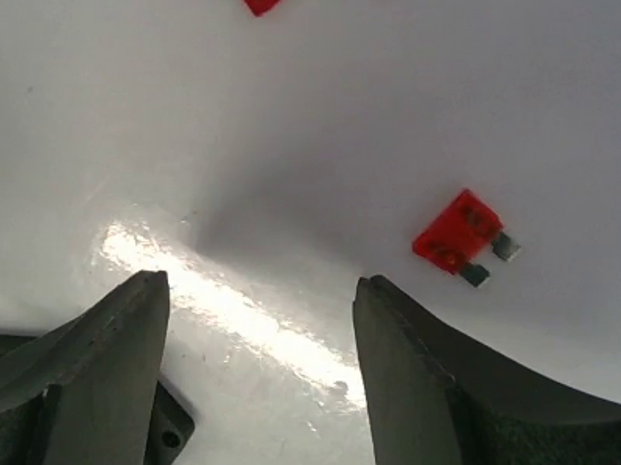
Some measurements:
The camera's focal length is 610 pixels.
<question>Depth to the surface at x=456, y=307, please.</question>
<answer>about 15.3 centimeters</answer>
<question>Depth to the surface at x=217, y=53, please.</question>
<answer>about 14.2 centimeters</answer>
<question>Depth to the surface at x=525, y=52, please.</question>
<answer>about 13.1 centimeters</answer>
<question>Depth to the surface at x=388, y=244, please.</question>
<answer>about 15.1 centimeters</answer>
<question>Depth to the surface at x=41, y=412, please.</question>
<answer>about 6.6 centimeters</answer>
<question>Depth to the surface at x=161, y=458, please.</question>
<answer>about 17.2 centimeters</answer>
